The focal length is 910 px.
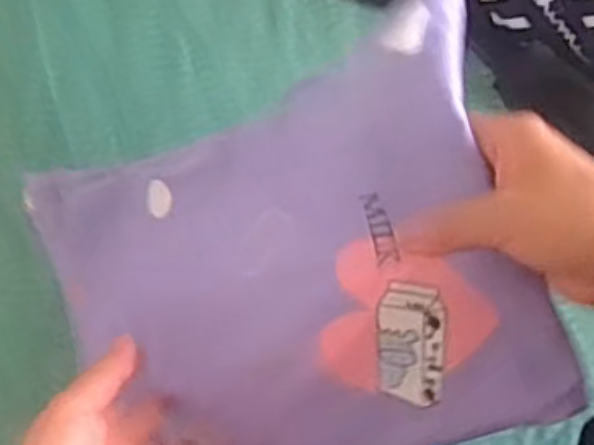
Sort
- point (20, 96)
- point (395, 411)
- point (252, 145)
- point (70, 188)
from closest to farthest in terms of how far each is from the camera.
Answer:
point (395, 411)
point (252, 145)
point (70, 188)
point (20, 96)

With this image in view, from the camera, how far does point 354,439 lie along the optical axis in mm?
450

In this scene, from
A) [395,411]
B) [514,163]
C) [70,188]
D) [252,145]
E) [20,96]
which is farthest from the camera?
[20,96]

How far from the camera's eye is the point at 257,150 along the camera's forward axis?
20.98 inches

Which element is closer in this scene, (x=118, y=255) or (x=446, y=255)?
(x=446, y=255)

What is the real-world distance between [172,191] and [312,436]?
0.638ft

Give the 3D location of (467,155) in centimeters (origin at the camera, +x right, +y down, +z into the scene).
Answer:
(7.6, -3.0, 41.3)

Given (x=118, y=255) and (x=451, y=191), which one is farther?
(x=118, y=255)

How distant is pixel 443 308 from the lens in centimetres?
41.8

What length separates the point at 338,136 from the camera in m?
0.477

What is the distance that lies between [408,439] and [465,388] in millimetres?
40

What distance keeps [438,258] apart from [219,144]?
0.659ft

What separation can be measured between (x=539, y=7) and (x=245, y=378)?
34.9 cm

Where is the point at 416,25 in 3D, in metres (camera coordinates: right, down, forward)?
(0.058, -0.096, 0.454)

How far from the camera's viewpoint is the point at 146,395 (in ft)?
1.738

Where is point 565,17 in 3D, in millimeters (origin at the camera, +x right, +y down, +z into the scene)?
(185, -141, 645)

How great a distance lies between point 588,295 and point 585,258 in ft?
0.101

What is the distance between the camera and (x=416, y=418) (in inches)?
17.06

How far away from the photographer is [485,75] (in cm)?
66.3

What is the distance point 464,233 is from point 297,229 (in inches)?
4.13

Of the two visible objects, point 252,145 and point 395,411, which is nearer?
point 395,411

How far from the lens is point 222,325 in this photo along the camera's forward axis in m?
0.495

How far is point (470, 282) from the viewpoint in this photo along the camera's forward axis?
0.412 m
